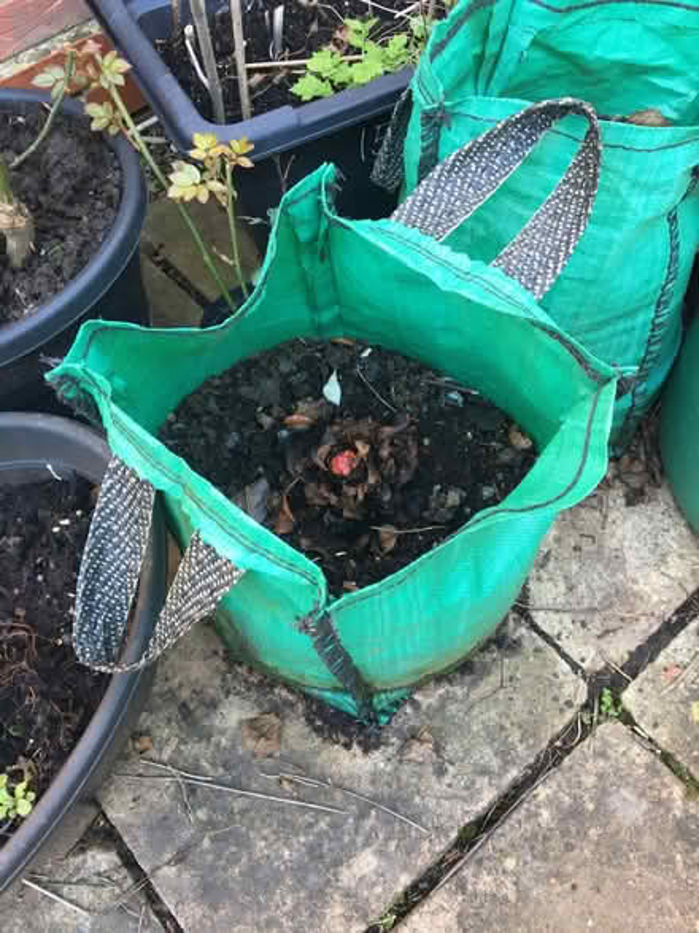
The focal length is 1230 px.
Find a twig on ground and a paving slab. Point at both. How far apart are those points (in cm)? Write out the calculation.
Twig on ground: at (224, 787), depth ≈ 107.1 cm
Paving slab: at (315, 844), depth ≈ 105.3 cm
Offset across the image ≈ 9.1 cm
Depth offset = 107.1 - 105.3 = 1.8 cm
Straight-line distance = sqrt(offset across the image^2 + depth offset^2) = sqrt(9.1^2 + 1.8^2) = 9.3 cm
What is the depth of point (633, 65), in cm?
106.9
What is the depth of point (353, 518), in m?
0.99
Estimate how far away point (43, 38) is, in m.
1.38
